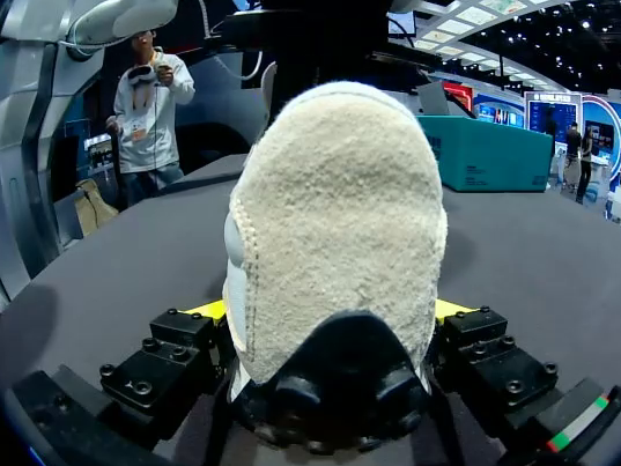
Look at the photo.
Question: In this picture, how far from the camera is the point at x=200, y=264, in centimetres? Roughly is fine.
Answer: 21 centimetres

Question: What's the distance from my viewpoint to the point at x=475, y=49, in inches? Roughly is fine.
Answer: 152 inches

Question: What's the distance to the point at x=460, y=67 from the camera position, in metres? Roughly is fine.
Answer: 4.31 metres

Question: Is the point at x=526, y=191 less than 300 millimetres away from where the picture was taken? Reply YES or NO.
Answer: NO

